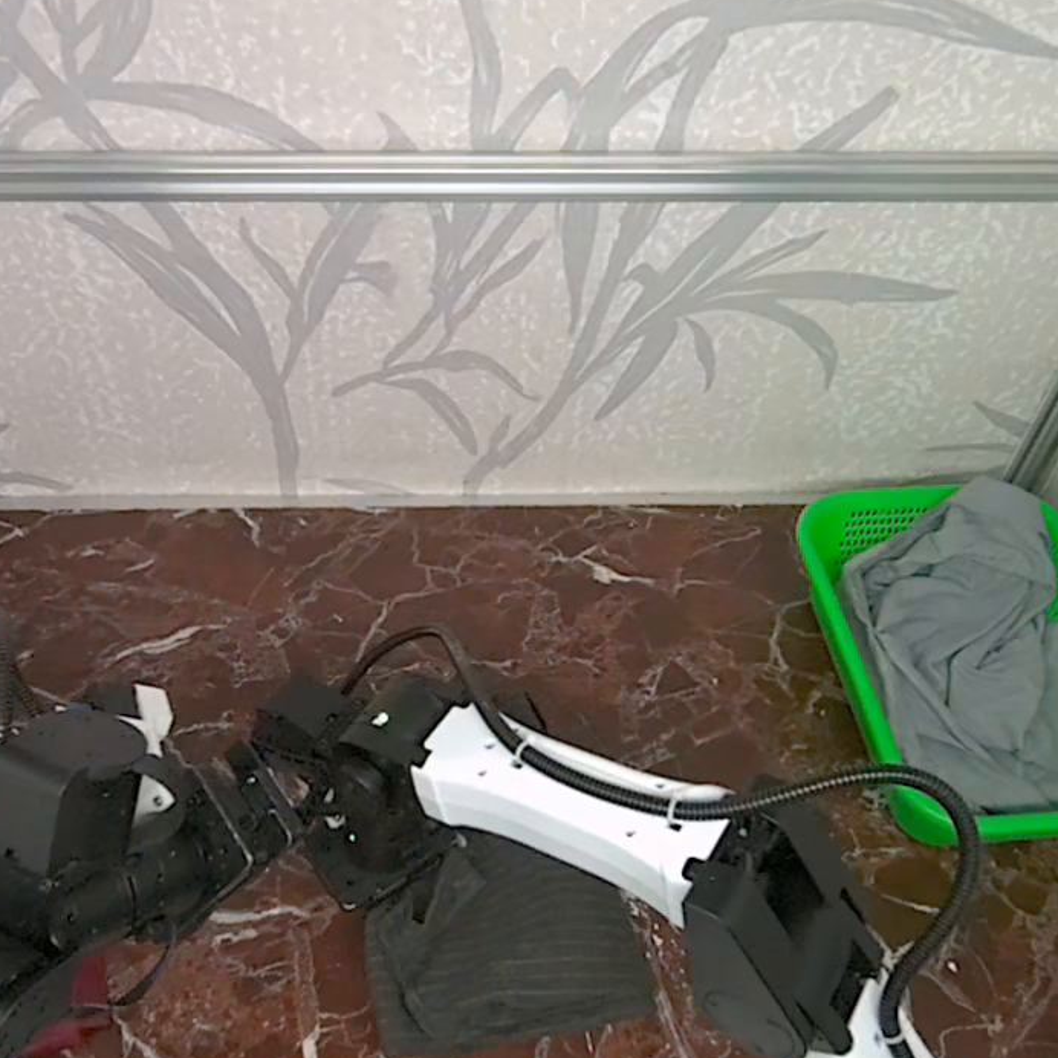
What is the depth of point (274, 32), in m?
0.90
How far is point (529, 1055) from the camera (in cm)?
86.6
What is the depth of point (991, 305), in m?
1.11
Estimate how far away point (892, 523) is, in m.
1.15
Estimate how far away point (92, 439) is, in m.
1.23
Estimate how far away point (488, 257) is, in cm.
106.2
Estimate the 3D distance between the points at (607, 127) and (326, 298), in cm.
30.7
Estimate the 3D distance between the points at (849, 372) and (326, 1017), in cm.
81.7
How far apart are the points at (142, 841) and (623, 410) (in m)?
0.78
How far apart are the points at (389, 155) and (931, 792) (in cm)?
70.3
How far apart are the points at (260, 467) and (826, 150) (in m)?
0.65
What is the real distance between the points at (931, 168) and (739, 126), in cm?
17.1
